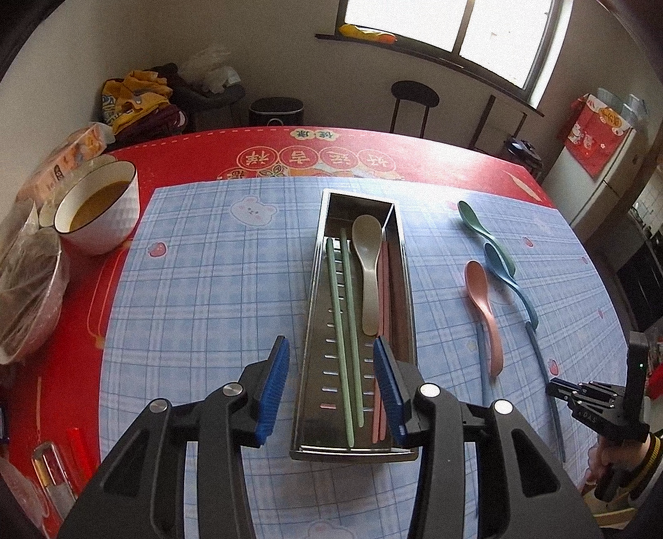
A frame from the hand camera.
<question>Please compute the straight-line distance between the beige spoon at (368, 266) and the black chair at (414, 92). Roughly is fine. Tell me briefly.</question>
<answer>The distance is about 46 inches.</answer>
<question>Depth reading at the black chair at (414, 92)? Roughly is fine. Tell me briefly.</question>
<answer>Close to 39 inches.</answer>
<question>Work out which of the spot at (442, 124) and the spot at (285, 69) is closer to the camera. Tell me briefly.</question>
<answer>Closer: the spot at (285, 69)</answer>
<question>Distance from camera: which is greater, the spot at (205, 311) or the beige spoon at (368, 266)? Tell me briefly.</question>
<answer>The farther one is the beige spoon at (368, 266).</answer>
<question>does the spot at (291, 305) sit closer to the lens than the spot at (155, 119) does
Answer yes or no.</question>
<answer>Yes</answer>
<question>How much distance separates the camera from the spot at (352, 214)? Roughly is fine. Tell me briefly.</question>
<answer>I'd estimate 13 inches.</answer>
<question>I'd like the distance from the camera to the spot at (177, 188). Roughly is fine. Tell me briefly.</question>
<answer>Looks like 13 inches.</answer>
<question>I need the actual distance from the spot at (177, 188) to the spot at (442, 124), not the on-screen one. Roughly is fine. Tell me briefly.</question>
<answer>About 56 inches apart.</answer>
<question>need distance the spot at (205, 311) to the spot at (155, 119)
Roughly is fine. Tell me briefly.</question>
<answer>It's about 25 inches.</answer>
